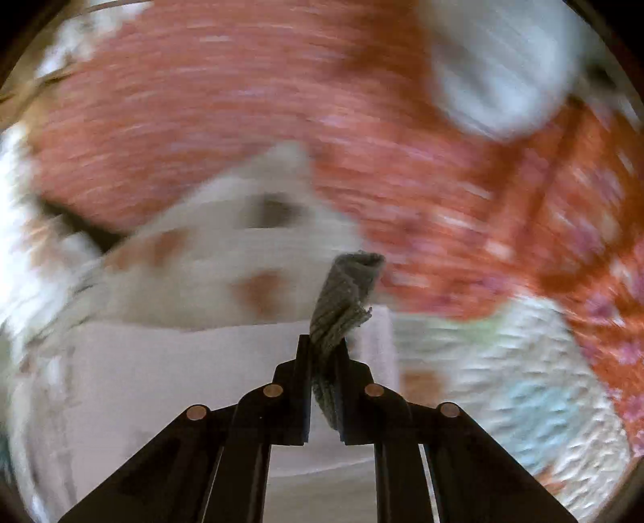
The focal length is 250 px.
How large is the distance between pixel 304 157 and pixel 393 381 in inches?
13.06

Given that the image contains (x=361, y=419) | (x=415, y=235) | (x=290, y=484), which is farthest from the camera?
(x=415, y=235)

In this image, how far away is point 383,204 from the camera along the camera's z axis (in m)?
0.24

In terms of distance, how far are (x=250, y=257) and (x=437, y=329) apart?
0.20m

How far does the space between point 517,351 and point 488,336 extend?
0.03 m

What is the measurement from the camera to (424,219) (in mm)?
212

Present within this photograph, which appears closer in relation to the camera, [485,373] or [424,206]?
[485,373]

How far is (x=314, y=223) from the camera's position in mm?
274

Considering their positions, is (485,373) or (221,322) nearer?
(485,373)

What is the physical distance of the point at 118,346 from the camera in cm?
22.7

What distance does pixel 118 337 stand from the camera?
0.23 meters

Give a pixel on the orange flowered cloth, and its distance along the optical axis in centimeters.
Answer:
(242, 101), 29.7 centimeters

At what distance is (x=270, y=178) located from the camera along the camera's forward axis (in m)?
0.34

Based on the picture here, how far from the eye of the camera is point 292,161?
0.35 metres

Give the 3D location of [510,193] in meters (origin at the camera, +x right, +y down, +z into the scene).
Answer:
(0.172, -0.075, 0.163)

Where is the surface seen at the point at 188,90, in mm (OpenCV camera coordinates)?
(-190, -275, 249)

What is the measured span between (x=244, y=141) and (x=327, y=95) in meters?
0.16

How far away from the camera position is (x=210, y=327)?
8.88 inches
